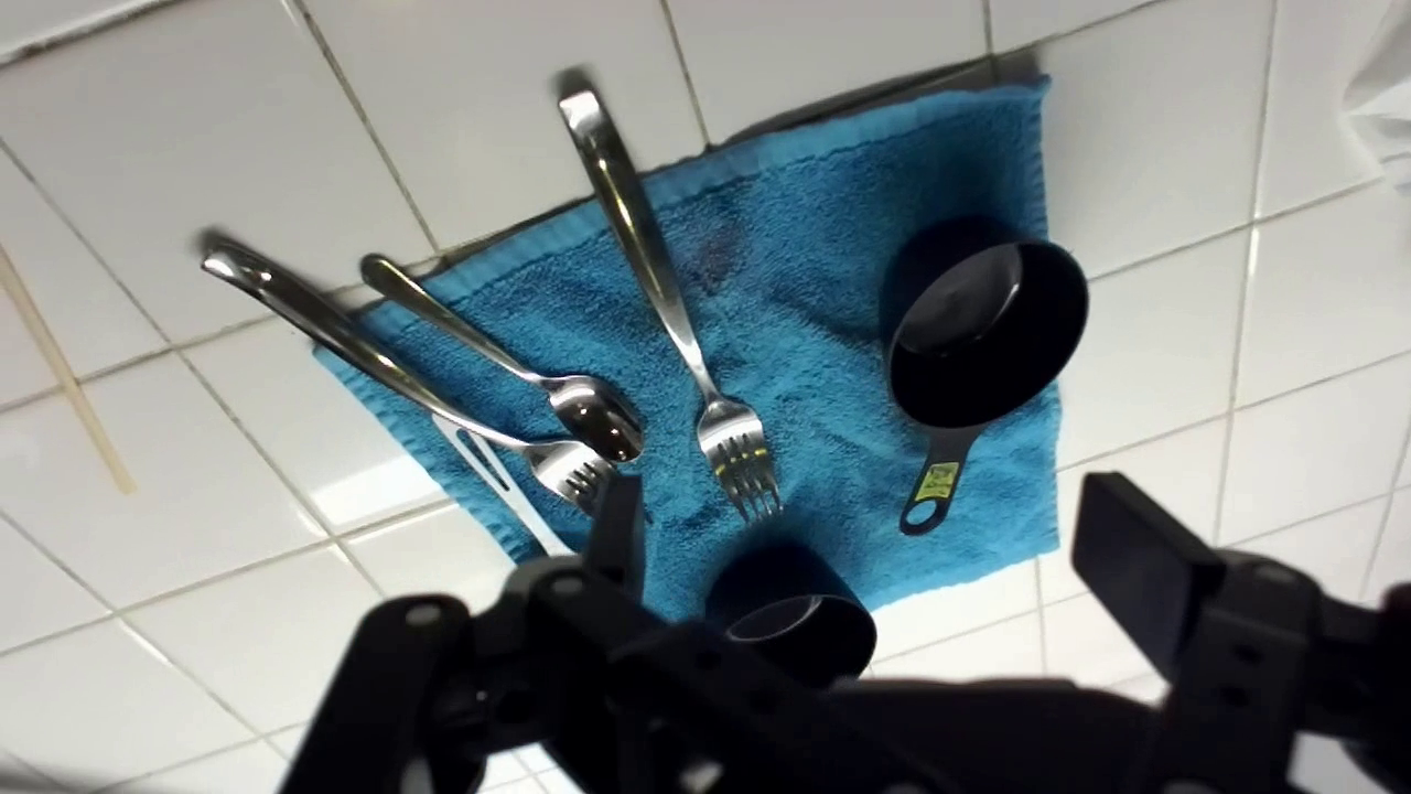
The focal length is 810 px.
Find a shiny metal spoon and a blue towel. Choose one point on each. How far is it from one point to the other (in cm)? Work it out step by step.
Shiny metal spoon: at (595, 411), depth ≈ 34.8 cm
Blue towel: at (790, 211), depth ≈ 32.1 cm
Gap in the image plane ≈ 11.4 cm
Depth gap = 34.8 - 32.1 = 2.7 cm
Straight-line distance = √(gap in the image plane² + depth gap²) = √(11.4² + 2.7²) = 11.7 cm
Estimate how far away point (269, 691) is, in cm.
43.2
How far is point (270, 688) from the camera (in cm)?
43.1
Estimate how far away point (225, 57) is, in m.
0.264
